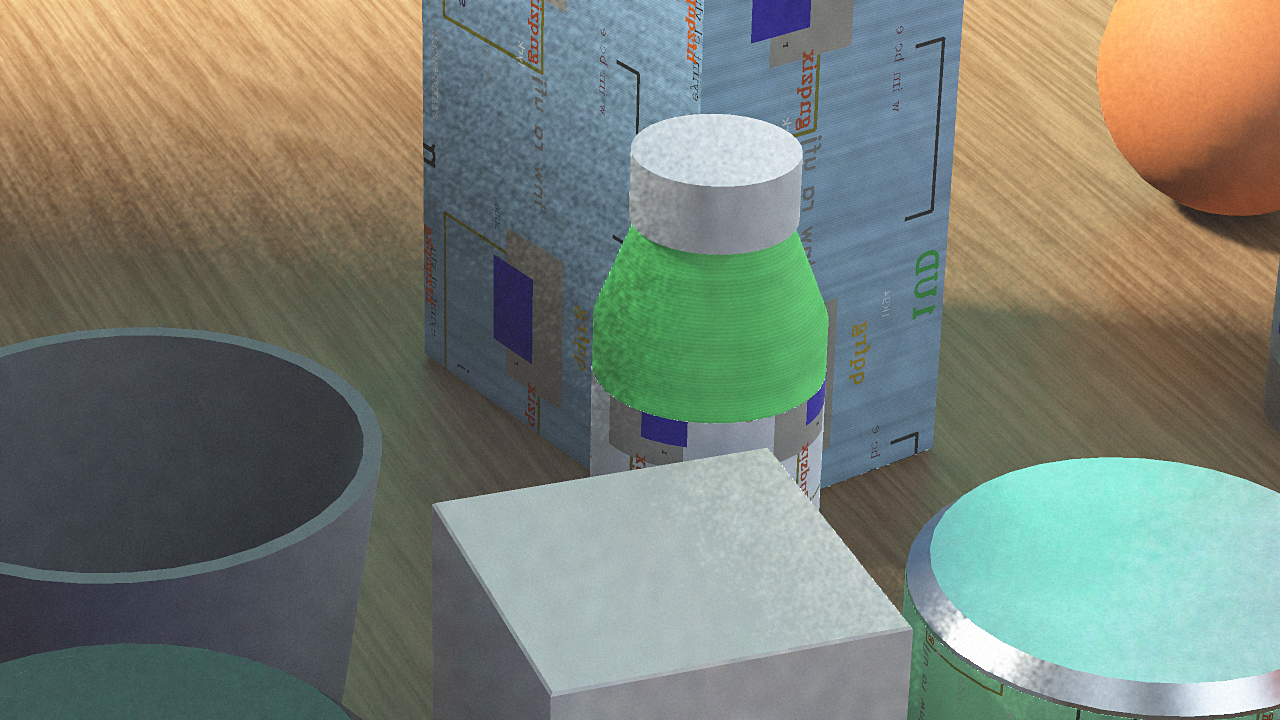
Not the pixel distance, the real one: how far is point (763,506) from point (1262,188)? Use mm. Don't use digits.
two hundred fifty-seven millimetres
Estimate the real-world distance between point (539,226) and point (1104,99). Use mm. Don't use digits.
one hundred seventy-three millimetres
Can you estimate how far point (750,91) is from point (913,330)? Use mm. Don't use digits.
seventy-eight millimetres
Could you estimate how far point (913,330) is from the camera? Use mm. Don't use digits.
seven hundred twenty-nine millimetres
Could you estimate how far point (763,506) is from the camera? Use mm. Don't use digits.
six hundred six millimetres
Looking at this photo, what's the depth of point (1262,188)? Use mm. Don't use digits.
eight hundred twenty-three millimetres
the depth at point (621,398)? Use mm. Don't use digits.
six hundred thirty-four millimetres
